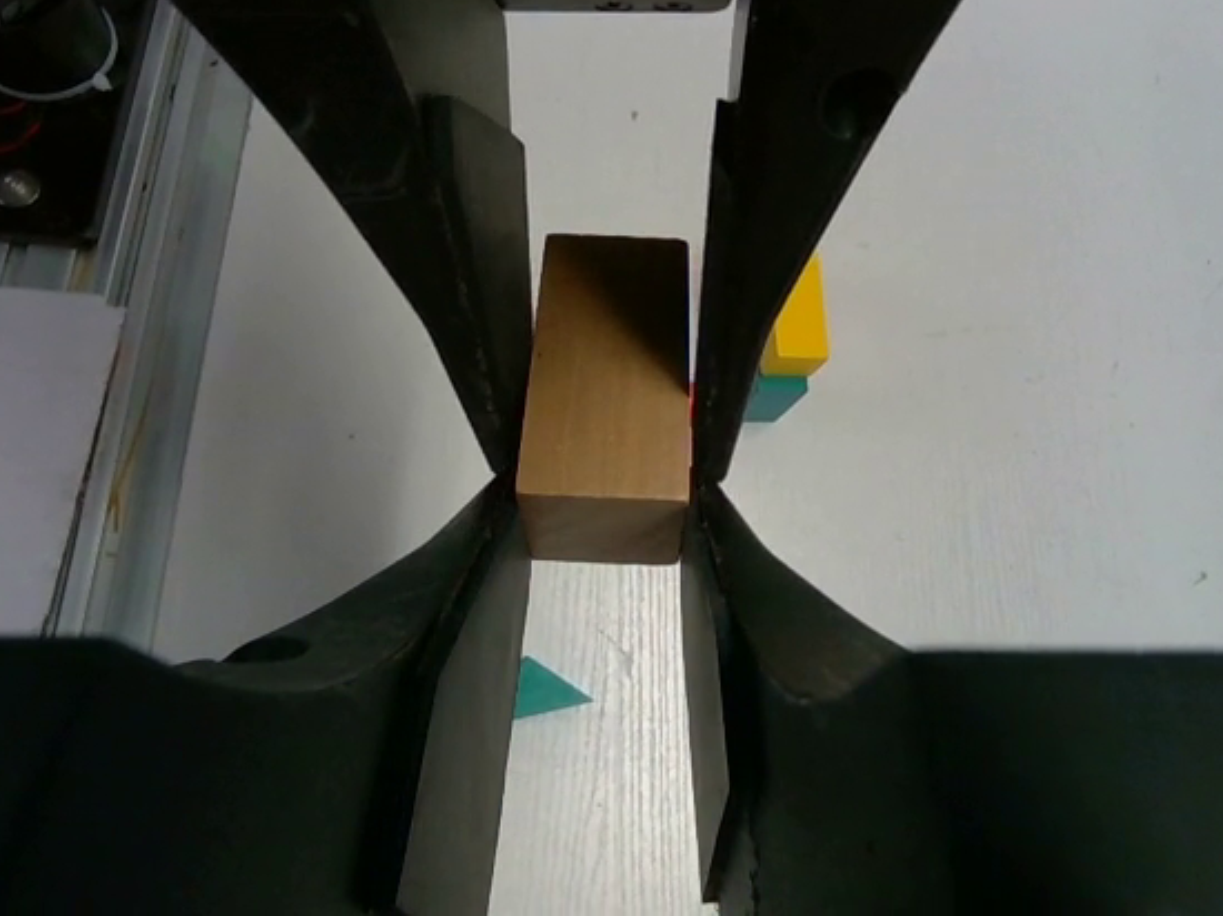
1. First claim: the plain tan wooden block at pixel <603, 472> is nearer the camera than the teal triangle. Second claim: the teal triangle is nearer the camera than the plain tan wooden block at pixel <603, 472>. Which is true, the second claim or the first claim?
the first claim
2. After rotating the image 180 degrees, would the plain tan wooden block at pixel <603, 472> be shown higher than the teal triangle?
no
3. If a photographer sorted just the teal triangle and the plain tan wooden block at pixel <603, 472> into near and far layers, would the teal triangle go in the background or the foreground?
the background
